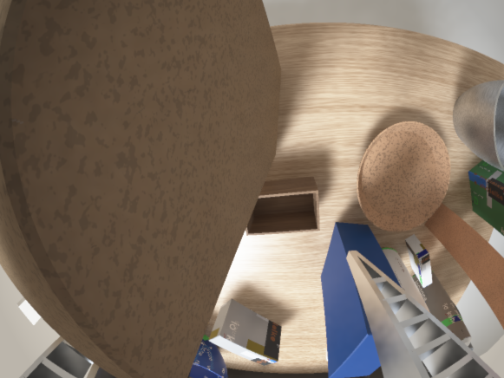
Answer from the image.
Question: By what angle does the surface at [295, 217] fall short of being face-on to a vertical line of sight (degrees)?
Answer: 90 degrees.

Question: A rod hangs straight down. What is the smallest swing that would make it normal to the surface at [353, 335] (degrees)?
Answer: 90 degrees.

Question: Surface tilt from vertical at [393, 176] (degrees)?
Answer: 90 degrees.

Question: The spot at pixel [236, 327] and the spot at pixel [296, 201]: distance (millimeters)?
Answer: 197 mm.

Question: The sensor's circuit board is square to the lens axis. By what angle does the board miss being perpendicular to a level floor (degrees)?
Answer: 67 degrees.

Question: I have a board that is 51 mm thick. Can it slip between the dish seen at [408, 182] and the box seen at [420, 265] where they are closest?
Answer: No.

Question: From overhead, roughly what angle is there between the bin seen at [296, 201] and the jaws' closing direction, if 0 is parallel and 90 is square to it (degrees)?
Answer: 10 degrees.

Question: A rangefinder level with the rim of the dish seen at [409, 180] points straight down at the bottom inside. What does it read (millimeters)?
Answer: 16 mm.

